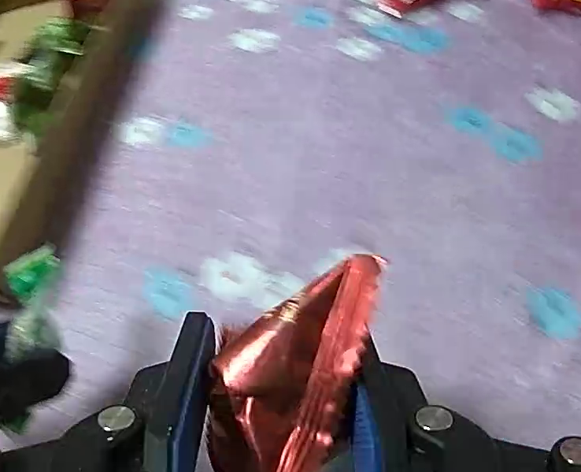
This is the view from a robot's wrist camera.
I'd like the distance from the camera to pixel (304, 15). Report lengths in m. 0.290
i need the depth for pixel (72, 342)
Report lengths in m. 0.200
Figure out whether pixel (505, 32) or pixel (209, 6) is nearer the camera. pixel (505, 32)
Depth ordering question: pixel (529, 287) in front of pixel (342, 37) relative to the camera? yep
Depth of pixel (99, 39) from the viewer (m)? 0.264
